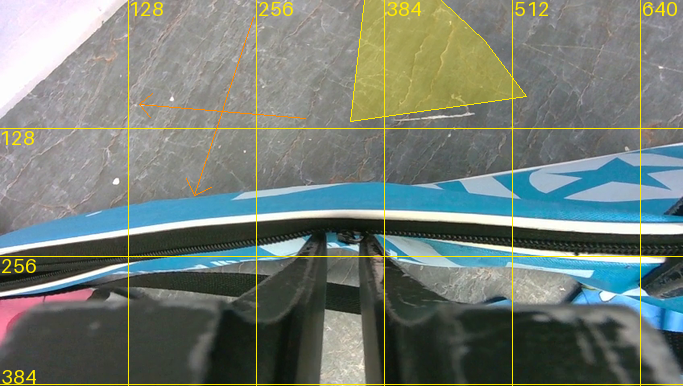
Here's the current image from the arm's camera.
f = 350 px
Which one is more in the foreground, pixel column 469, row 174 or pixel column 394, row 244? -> pixel column 394, row 244
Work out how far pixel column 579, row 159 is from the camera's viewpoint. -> approx. 0.255m
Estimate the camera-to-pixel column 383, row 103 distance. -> approx. 0.309m
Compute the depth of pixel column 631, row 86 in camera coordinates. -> approx. 0.280m
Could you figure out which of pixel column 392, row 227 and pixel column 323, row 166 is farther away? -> pixel column 323, row 166
